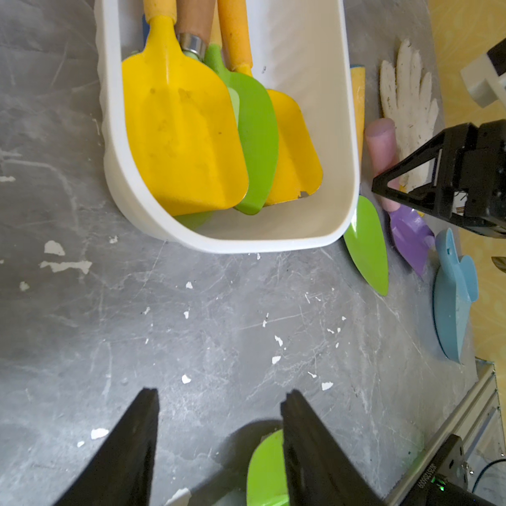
remaining TCP advance to the yellow shovel at [180, 118]? (Unit: centimetres) -> 11.8 cm.
Give the distance from the end effector fingertips to the white storage box at [298, 39]. (Unit: centimetres) -> 24.7 cm.
Along the direction of approach, how far does the pink handle at [380, 132] lie ahead of the tips? (Unit: centimetres) -> 25.8 cm.
If the end effector should aim straight at the yellow handle at [239, 25], what in-plane move is needed? (Unit: centimetres) -> 1.8 cm right and 12.8 cm up.
by how far is the yellow shovel at [180, 118] above or below the gripper axis in the wrist cam image
(Unit: centimetres) -> 7.5 cm up.
How far ahead along the tool axis is the yellow handle at [239, 25] from the TCP? (Unit: centimetres) -> 18.3 cm.
Tell me whether the jaws would still fall short of the purple shovel at [413, 238] once pushed 10 cm along their axis. -> Yes.
